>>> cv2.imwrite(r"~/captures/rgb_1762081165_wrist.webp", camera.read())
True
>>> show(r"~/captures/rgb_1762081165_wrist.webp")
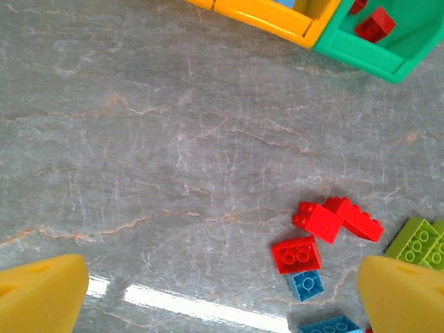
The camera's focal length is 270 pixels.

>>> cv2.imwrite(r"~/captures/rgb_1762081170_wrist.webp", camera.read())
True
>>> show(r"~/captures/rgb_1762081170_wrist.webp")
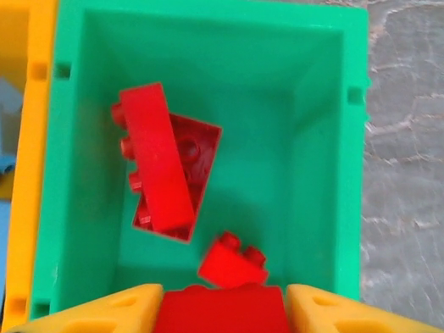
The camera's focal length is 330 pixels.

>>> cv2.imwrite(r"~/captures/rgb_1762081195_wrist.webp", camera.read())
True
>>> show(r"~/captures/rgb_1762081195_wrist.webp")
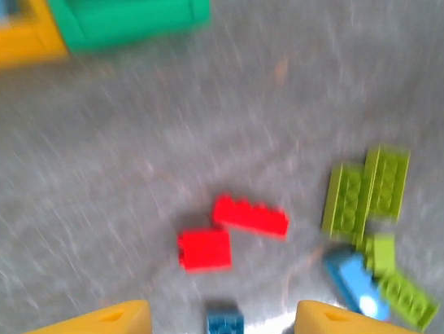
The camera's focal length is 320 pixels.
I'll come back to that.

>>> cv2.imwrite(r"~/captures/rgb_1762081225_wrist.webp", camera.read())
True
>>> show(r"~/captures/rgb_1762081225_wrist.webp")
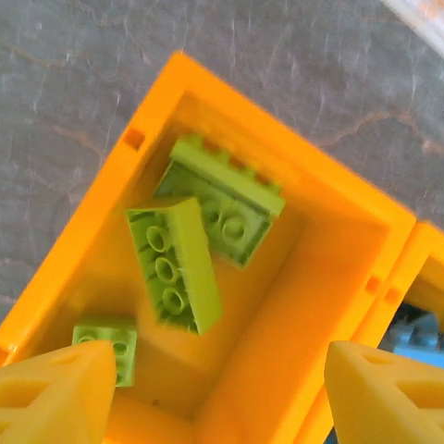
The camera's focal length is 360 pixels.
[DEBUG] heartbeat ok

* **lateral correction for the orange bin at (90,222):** Left
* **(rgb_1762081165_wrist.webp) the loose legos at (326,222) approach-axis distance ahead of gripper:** 7.0 in
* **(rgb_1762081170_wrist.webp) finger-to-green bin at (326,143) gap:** 3.2 in
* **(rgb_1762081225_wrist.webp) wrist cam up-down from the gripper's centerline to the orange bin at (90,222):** Up: 0.7 in
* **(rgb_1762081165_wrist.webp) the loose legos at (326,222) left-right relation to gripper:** Right
